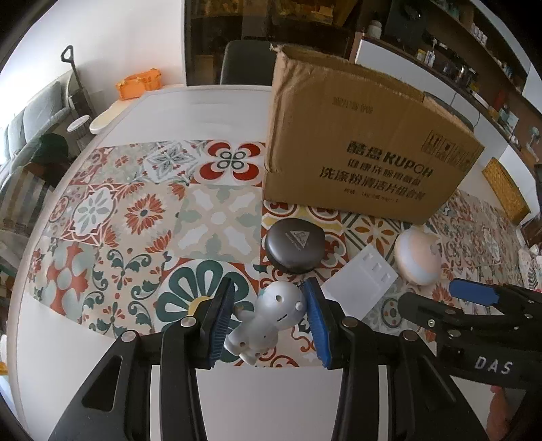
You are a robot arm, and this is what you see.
**Which one is closer to the lens, the dome near (418, 257) or the box near (356, 141), in this image?
a. the box b. the dome**
a

**Work out how far the figurine near (267, 319) is from the camera's viewpoint.
a. 10.0 cm b. 19.6 cm c. 38.2 cm d. 5.1 cm**
a

**Compute the depth of the white plate near (358, 286) in camera coordinates.
a. 10.7 cm b. 17.1 cm**
b

**depth of the dark case near (294, 246)
a. 17.5 cm b. 34.2 cm**
a

**depth from camera for the cloth near (135, 210)
a. 10.6 cm b. 21.1 cm**
b

